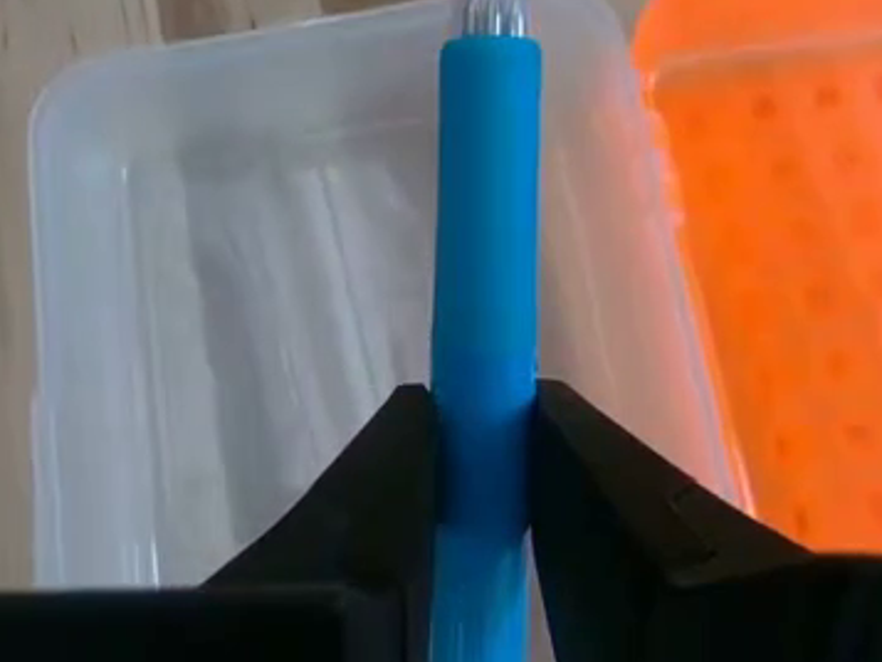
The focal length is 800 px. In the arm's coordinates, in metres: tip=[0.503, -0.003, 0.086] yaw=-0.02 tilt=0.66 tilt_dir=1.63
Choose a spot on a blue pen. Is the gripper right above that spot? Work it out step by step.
Blue pen: pixel (485, 302)
Going straight down, the gripper lands at: (474, 413)
Gap right in the image ≈ 0.001 m
Gap up in the image ≈ 0.011 m
Image right, in the arm's axes = (cos(yaw), sin(yaw)) = (cos(-0.02), sin(-0.02)) = (1.000, -0.020)
Image up, in the arm's axes = (-sin(yaw), cos(yaw)) = (0.020, 1.000)
Move = gap right * image right + gap up * image up = 0.001 * (1.000, -0.020) + 0.011 * (0.020, 1.000) = (0.001, 0.011) m
Goal = tip + move = (0.503, -0.003) + (0.001, 0.011) = (0.504, 0.008) m
Distance to move = sqrt(0.001^2 + 0.011^2) = 0.011 m
Lined up (within 0.02 m)? 0.011 < 0.02, so yes
